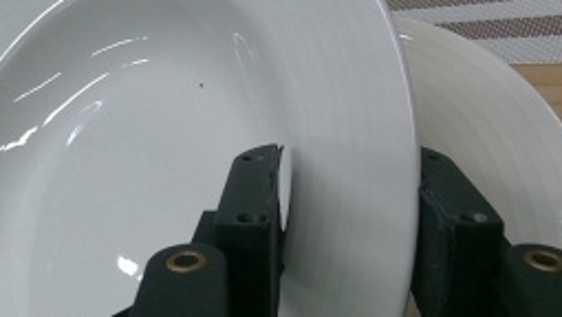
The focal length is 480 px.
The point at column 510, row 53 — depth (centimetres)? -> About 18.3 centimetres.
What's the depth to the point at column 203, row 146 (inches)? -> Looks like 5.8 inches.
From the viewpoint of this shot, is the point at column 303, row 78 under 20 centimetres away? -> yes
